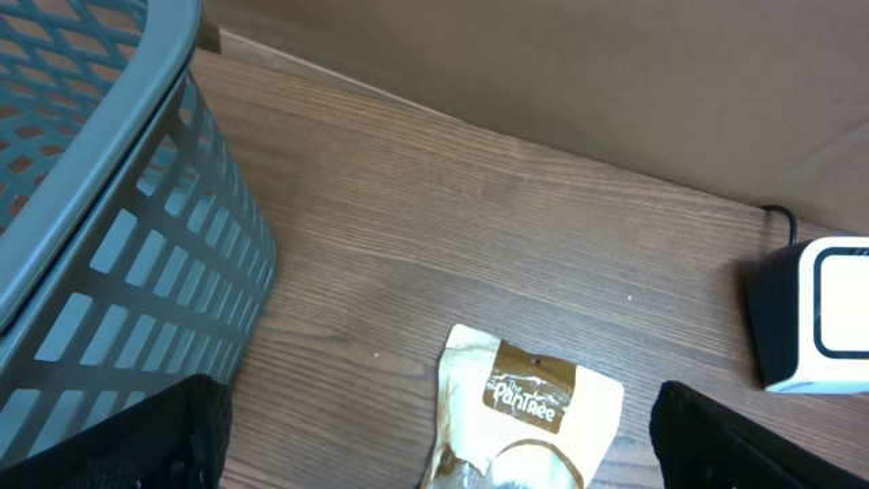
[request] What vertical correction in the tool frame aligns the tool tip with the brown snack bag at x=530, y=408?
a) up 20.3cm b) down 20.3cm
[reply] b
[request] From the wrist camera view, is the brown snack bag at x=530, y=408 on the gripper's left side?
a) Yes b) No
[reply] b
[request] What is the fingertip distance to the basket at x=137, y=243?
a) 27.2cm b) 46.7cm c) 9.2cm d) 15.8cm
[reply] d
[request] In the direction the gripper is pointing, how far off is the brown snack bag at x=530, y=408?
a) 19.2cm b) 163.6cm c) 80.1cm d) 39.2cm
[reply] a
